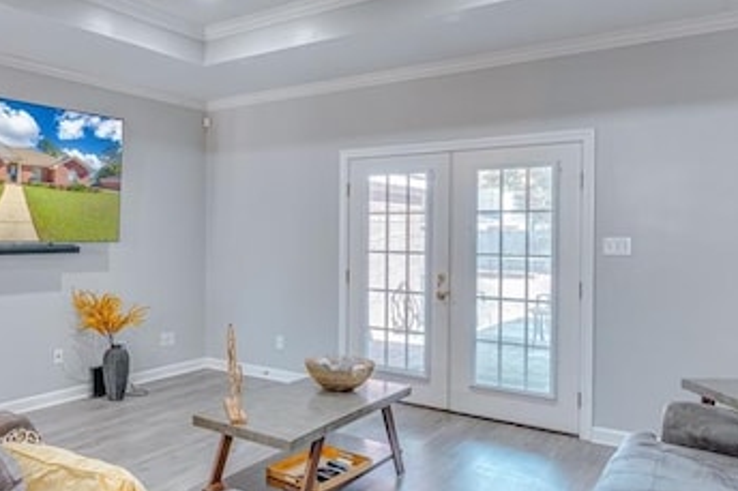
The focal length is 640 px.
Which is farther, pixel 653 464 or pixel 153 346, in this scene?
pixel 153 346

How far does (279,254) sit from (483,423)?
2242 millimetres

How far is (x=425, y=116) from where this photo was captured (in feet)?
16.9

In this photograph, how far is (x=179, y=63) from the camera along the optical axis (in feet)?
15.6

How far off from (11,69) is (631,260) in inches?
178

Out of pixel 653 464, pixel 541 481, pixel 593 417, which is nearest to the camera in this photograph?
pixel 653 464

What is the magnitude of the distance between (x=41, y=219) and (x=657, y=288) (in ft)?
14.0

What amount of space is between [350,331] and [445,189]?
4.67 feet

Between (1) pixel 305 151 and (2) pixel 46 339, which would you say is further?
(1) pixel 305 151

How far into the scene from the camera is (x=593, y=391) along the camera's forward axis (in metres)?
4.57

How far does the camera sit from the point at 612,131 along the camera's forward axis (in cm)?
452

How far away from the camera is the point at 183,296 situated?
595cm

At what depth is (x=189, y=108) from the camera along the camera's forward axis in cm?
600

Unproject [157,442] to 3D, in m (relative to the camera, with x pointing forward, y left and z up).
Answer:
(4.02, 1.37, -1.27)

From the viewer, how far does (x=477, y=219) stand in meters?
4.95

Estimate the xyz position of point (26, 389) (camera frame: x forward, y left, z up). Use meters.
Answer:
(4.55, 2.59, -1.09)

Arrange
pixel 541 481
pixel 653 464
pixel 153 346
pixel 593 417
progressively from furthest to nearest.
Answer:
pixel 153 346
pixel 593 417
pixel 541 481
pixel 653 464

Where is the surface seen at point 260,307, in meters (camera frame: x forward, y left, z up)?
(5.91, 1.03, -0.58)

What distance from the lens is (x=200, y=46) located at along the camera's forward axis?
4.82m

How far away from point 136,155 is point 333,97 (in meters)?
1.81

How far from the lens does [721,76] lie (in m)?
4.23

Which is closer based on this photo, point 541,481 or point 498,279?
point 541,481

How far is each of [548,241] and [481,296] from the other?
0.62 m
